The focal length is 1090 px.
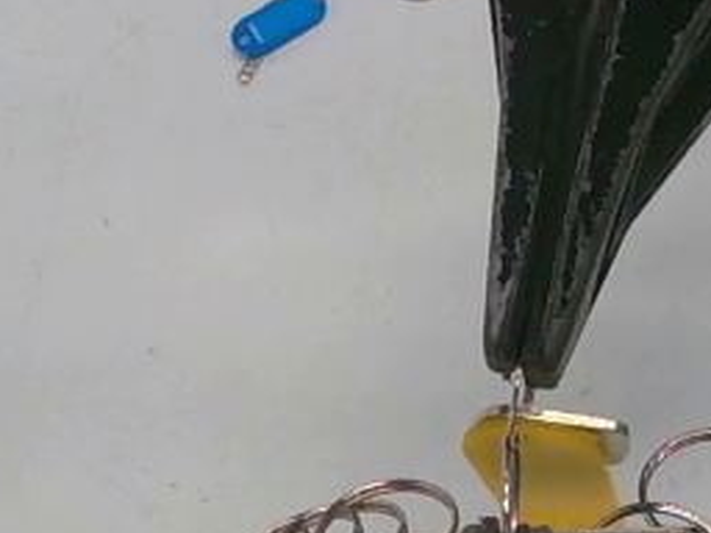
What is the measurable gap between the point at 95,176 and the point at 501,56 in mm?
422

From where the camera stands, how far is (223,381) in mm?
461

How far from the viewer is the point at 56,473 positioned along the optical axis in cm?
46.7

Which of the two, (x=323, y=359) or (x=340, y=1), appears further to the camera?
(x=340, y=1)

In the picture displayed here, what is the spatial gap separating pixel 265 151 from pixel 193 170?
0.036 m

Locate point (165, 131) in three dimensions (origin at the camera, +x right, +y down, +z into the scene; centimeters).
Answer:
(-8.8, -6.2, 54.7)

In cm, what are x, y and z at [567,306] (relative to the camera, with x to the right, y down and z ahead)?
(3.1, 0.6, 15.8)

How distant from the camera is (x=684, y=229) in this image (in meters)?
0.424

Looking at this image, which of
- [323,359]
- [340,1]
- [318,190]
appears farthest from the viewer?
[340,1]

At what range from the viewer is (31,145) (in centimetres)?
57.1

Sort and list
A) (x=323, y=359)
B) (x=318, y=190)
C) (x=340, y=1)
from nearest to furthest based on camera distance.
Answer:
(x=323, y=359)
(x=318, y=190)
(x=340, y=1)

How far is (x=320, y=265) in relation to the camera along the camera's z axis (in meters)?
0.475

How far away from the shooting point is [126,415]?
1.542 ft

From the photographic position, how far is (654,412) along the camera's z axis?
1.277 ft

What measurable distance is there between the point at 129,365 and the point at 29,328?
58 millimetres

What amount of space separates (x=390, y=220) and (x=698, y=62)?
31.9cm

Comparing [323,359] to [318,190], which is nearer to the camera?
[323,359]

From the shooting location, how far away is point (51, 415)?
1.586 feet

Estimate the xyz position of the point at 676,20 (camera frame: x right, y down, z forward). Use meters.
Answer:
(0.042, -0.032, 0.141)

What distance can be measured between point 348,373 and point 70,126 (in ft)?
0.701

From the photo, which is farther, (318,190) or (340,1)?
(340,1)

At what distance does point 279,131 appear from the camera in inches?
20.53

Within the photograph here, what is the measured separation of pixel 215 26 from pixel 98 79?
0.211ft
